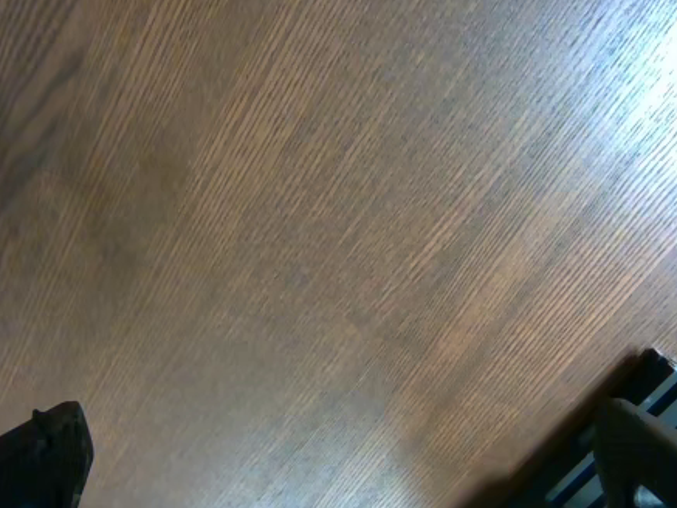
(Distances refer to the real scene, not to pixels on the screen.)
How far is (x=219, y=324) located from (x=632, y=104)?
0.230 m

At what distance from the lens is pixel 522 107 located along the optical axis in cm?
22.8

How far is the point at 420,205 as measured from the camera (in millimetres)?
247

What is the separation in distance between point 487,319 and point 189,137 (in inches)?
7.03

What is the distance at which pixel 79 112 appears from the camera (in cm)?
23.4

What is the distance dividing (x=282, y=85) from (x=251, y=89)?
0.014m

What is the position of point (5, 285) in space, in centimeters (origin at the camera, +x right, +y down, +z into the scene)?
(-18.3, 1.7, 27.1)

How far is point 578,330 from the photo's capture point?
0.888ft

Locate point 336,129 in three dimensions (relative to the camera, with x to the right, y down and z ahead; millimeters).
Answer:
(-1, -58, 234)

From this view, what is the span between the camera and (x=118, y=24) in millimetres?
219

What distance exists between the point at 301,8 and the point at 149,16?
0.221 ft

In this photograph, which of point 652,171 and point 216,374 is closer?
point 652,171

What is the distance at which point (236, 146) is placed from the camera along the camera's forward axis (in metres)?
0.238

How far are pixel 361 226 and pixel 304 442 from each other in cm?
14.2

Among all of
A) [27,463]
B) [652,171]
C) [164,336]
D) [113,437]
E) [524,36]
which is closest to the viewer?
[27,463]

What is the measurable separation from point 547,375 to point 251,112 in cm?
21.2

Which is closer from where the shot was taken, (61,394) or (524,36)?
(524,36)

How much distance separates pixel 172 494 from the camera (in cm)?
32.5

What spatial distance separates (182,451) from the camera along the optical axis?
1.019 ft

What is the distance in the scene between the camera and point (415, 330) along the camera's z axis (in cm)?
27.4

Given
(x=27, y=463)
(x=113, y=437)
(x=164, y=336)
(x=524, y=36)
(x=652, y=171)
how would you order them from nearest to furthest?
(x=27, y=463), (x=524, y=36), (x=652, y=171), (x=164, y=336), (x=113, y=437)

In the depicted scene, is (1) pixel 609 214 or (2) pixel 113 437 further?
(2) pixel 113 437

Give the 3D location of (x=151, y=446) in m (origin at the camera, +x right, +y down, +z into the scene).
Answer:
(-0.116, 0.119, 0.310)
